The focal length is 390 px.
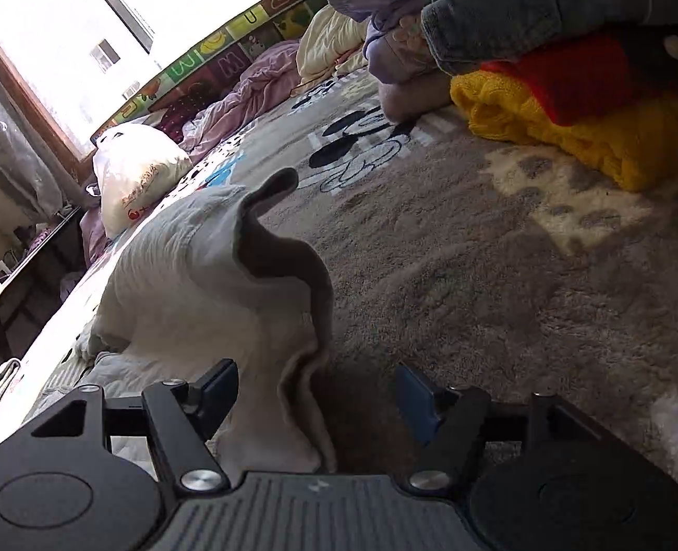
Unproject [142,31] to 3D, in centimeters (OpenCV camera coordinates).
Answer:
(-91.3, -116.3, 139.7)

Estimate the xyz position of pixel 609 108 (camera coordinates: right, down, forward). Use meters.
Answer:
(0.123, -0.074, 0.131)

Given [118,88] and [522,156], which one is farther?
[118,88]

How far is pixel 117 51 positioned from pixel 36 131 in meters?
0.612

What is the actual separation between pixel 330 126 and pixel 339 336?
0.417m

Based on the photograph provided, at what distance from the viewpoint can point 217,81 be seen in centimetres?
151.4

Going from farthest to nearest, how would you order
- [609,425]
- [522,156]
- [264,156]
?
[264,156] > [522,156] > [609,425]

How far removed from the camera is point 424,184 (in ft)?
0.864

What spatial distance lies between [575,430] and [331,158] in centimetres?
39.5

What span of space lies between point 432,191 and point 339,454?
18.0 centimetres

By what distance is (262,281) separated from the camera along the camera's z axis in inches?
5.93

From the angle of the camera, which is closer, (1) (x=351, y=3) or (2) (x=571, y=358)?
(2) (x=571, y=358)

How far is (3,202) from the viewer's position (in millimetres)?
1594

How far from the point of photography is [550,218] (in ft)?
0.556

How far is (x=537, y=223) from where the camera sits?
6.76 inches

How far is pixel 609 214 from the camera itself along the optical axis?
0.485 ft

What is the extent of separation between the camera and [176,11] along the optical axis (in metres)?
1.391

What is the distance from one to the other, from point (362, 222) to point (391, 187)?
4.2cm

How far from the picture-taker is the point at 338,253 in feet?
0.852

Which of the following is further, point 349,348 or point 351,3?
point 351,3

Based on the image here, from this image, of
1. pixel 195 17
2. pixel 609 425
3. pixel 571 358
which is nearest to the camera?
pixel 609 425

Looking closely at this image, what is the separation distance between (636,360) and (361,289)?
147 millimetres

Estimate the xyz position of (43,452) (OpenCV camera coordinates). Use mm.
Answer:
(-54, 33, 50)
